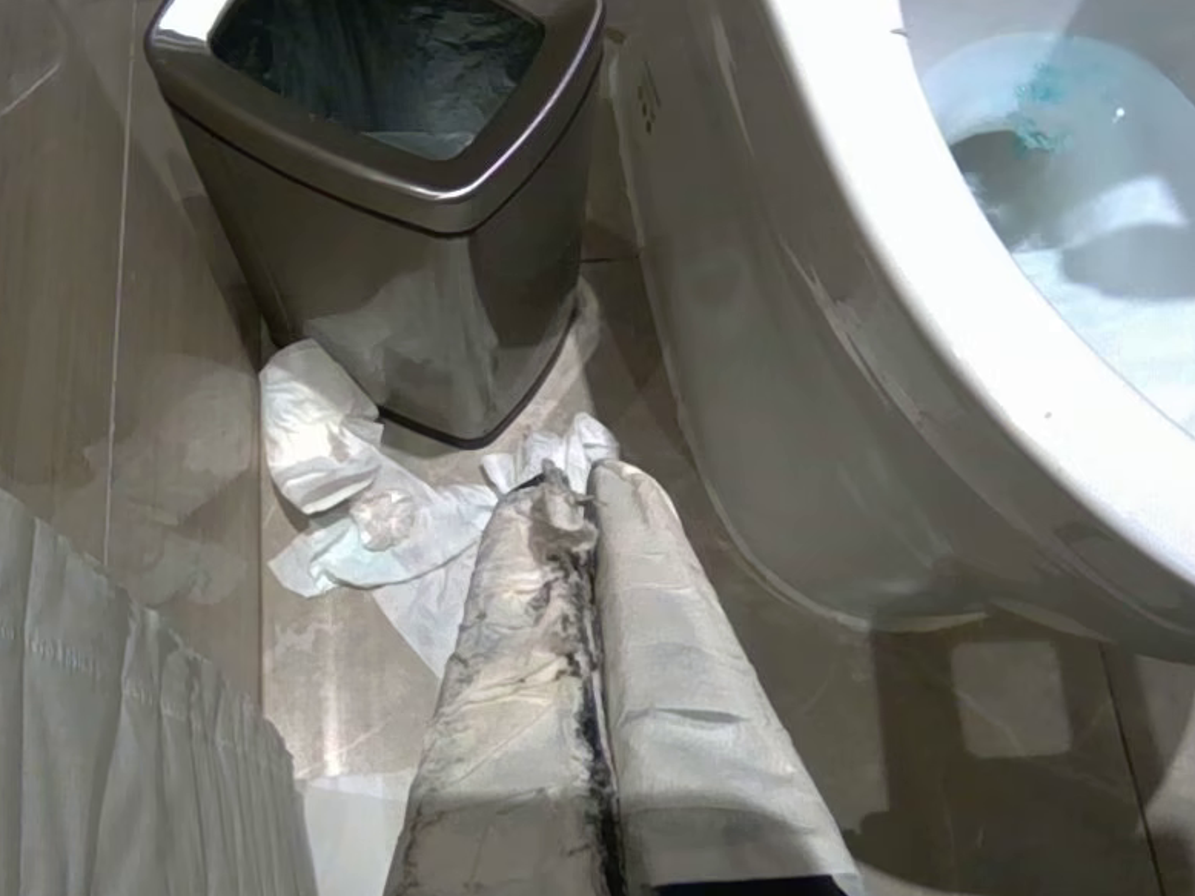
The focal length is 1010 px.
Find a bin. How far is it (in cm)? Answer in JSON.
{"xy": [418, 231], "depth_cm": 50.6}
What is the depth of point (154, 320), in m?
0.55
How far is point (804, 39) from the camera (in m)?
0.37
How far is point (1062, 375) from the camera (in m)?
0.32
